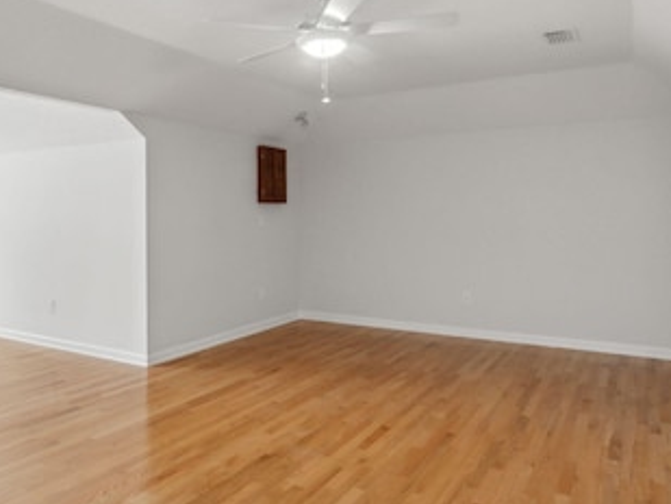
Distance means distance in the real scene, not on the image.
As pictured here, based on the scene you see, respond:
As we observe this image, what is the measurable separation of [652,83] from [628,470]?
3282mm

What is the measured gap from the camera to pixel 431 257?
273 inches

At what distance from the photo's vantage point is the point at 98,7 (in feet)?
10.3

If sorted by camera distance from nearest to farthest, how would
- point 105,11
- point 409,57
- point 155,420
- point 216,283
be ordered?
point 105,11
point 155,420
point 409,57
point 216,283

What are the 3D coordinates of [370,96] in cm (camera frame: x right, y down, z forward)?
(29, -152, 594)

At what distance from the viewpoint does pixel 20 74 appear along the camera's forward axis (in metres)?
3.75

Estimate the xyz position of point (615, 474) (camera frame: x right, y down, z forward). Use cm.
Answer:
(136, 111, 344)

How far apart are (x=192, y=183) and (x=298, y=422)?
2.77 metres

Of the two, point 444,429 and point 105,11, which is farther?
point 444,429

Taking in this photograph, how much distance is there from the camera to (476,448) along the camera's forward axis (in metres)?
3.67

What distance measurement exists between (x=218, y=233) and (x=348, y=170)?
1.94 m

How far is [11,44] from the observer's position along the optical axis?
335cm

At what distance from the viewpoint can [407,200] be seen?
7014mm

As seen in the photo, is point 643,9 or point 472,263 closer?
point 643,9

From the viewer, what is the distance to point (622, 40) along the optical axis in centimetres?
445

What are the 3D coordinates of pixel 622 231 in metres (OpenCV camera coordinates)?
(2.56, -0.21, 6.22)

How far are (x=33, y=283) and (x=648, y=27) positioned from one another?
18.3 ft

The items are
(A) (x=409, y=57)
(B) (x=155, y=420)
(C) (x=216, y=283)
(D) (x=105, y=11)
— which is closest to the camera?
(D) (x=105, y=11)

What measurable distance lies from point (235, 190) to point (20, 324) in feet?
8.96

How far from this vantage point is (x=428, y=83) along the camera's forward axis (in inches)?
215

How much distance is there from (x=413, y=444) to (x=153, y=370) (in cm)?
240

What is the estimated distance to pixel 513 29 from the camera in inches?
160
